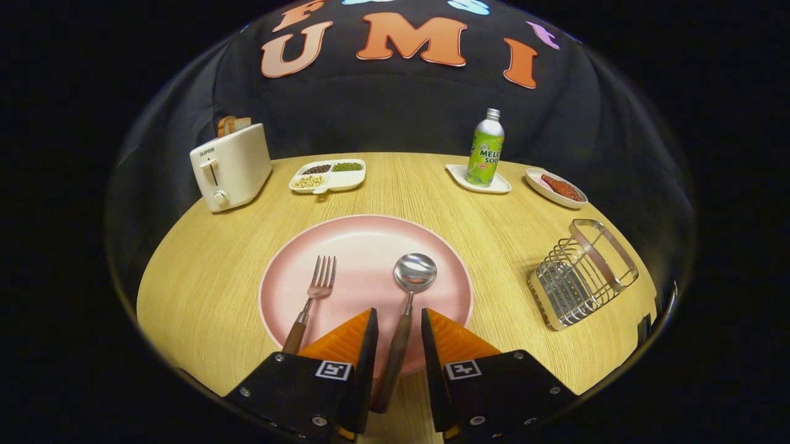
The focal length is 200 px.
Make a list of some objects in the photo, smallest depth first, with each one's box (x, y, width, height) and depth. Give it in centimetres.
metal fork: [282, 256, 54, 97]; 18.6 cm
metal spoon: [370, 253, 67, 160]; 19.2 cm
pink plate: [259, 215, 214, 162]; 23.4 cm
green soda bottle: [465, 109, 39, 78]; 32.3 cm
white divided dish: [289, 158, 78, 36]; 36.4 cm
white divided dish: [446, 164, 66, 30]; 41.0 cm
white divided dish: [526, 168, 62, 41]; 46.3 cm

